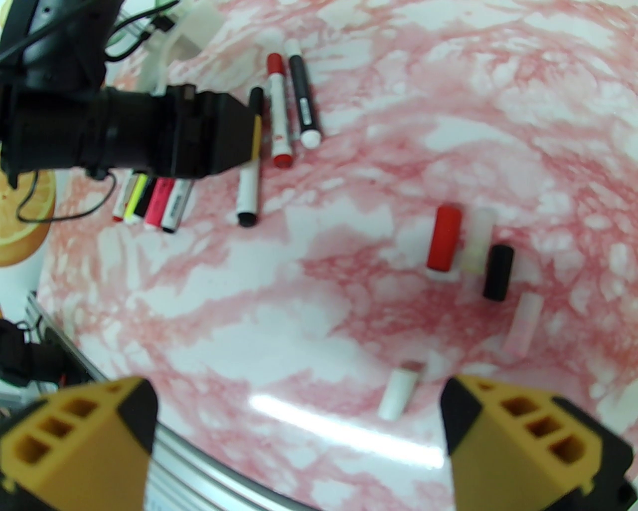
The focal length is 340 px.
(1) If the wrist rolled 180 degrees so the camera is upside down, would the red cap at column 275, row 63 show up to the right or left of the red-capped marker at column 446, row 233?
Solution: right
(2) From the point of view of a person staring straight into this camera, is the red-capped marker at column 446, row 233 toward their left or right?
Solution: left
(3) If your eyes travel down the frame, which of the white cap at column 397, row 394 or the black marker at column 311, row 135 is the final one they meet?
Solution: the white cap
(4) If the red cap at column 275, row 63 tows the white cap at column 397, row 394 behind it, which way is the pair heading in the image, right or left?
Solution: left
